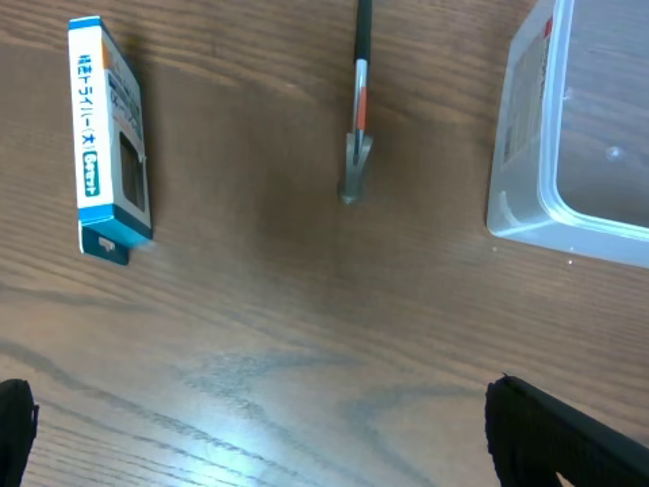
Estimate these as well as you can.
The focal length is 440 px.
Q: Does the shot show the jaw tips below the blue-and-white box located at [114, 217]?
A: Yes.
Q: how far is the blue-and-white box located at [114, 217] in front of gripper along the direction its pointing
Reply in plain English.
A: In the pointing direction, the distance still to close between the jaws and the blue-and-white box is 160 millimetres.
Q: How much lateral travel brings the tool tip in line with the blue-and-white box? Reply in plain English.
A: To be in line with the blue-and-white box, the fingertips should slide 88 millimetres left.
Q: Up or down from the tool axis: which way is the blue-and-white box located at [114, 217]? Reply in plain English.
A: For pointing at the blue-and-white box located at [114, 217], the required vertical shift in the gripper frame is down.
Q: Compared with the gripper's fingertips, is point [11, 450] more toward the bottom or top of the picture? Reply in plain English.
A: Point [11, 450] is closer to the bottom edge than the gripper's fingertips.
